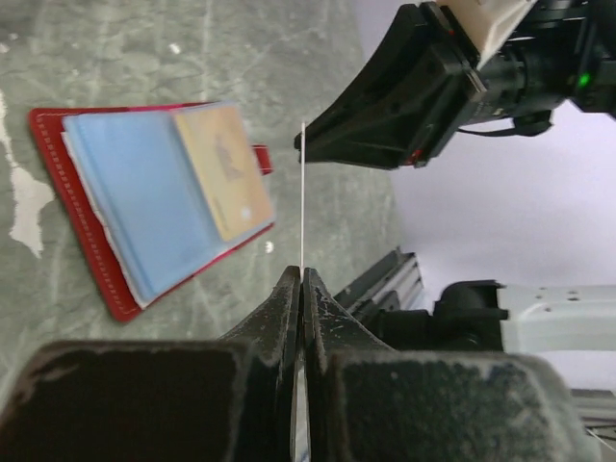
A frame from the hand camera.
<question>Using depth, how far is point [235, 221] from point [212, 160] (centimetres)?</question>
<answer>That's roughly 4.4 cm.</answer>
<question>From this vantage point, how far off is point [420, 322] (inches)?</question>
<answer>17.1 in.</answer>
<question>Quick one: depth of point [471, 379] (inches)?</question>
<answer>1.4 in from the camera.</answer>
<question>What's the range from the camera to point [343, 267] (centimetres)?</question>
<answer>It's roughly 43.3 cm from the lens.</answer>
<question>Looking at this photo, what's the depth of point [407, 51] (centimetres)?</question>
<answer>About 23.6 cm from the camera.</answer>
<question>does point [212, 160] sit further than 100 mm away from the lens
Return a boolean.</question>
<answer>true</answer>
